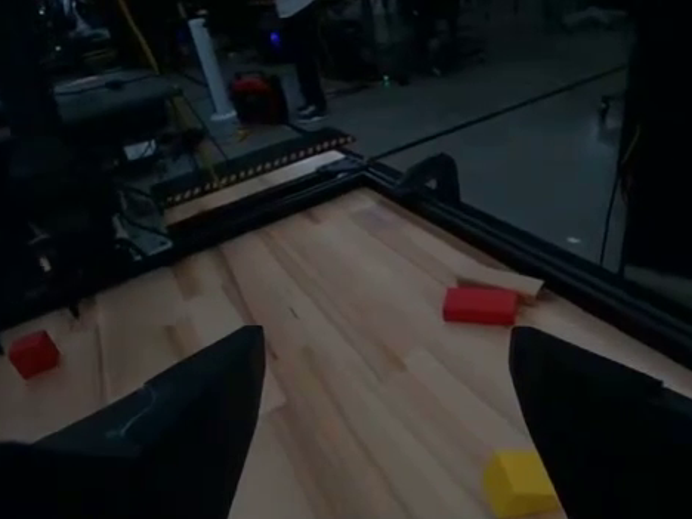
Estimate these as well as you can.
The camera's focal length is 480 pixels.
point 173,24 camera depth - 4.25 m.
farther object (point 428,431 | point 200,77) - Point 200,77.
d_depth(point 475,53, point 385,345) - 4.47 m.
